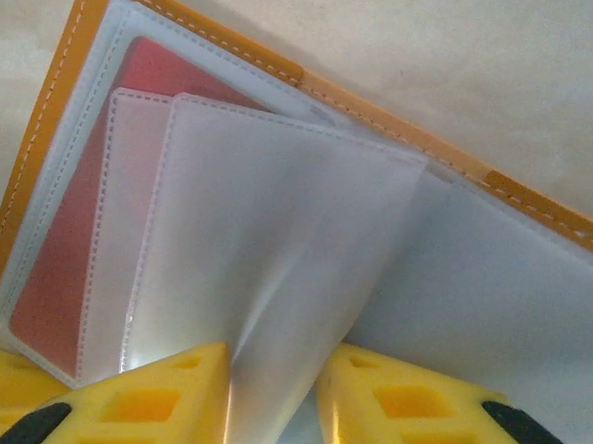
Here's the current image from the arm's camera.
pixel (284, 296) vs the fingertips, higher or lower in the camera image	Higher.
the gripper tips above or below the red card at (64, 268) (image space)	Below.
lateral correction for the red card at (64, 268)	Left.
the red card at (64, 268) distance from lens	4 inches.
